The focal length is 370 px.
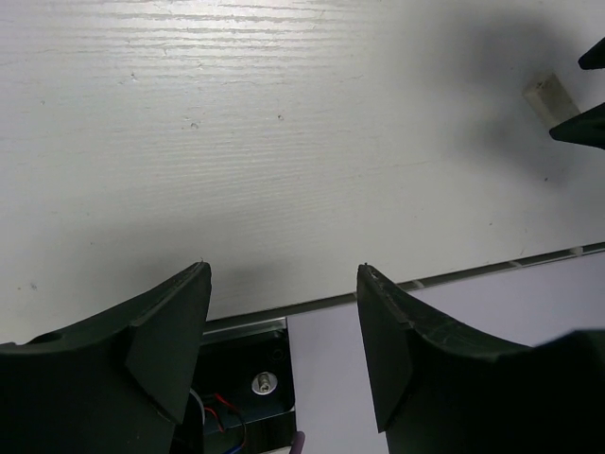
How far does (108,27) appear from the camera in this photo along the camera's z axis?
7.94 inches

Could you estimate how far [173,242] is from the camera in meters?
0.24

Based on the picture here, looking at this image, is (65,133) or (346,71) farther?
(346,71)

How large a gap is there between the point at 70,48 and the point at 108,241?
11.1cm

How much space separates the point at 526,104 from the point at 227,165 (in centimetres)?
23.0

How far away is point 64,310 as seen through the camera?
0.24m

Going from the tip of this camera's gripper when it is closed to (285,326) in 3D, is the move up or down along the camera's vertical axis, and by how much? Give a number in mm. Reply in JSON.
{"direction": "down", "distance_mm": 56}

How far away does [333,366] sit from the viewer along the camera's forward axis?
30.1 cm

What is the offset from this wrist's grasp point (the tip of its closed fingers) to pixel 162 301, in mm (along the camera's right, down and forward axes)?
(-31, 3, -48)

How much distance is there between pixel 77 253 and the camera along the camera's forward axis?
0.757 ft

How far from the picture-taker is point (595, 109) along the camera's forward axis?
222 millimetres

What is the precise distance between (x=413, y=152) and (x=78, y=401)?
0.25m

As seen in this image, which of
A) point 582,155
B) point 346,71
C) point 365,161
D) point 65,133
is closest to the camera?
point 65,133

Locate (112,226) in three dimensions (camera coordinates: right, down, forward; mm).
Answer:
(-115, -3, 231)

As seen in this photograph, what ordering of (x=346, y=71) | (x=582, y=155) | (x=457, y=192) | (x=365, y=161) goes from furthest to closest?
(x=582, y=155)
(x=457, y=192)
(x=365, y=161)
(x=346, y=71)

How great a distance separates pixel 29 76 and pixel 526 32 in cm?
32.2

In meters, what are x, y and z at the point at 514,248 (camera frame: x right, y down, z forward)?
(0.189, 0.015, 0.317)

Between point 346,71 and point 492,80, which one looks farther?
point 492,80

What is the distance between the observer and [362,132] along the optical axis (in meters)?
0.26

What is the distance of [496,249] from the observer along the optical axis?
0.31 meters

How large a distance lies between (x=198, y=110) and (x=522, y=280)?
30.3 cm

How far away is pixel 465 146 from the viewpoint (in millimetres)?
277

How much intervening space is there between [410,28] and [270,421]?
12.16 inches

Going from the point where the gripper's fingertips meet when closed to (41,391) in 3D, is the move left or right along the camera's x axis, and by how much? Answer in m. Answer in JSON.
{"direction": "left", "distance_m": 0.032}

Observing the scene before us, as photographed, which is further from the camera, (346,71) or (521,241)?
(521,241)

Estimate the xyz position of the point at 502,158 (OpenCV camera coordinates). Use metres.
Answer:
(0.162, -0.056, 0.288)

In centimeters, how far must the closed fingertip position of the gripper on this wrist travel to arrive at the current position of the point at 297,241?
11.6
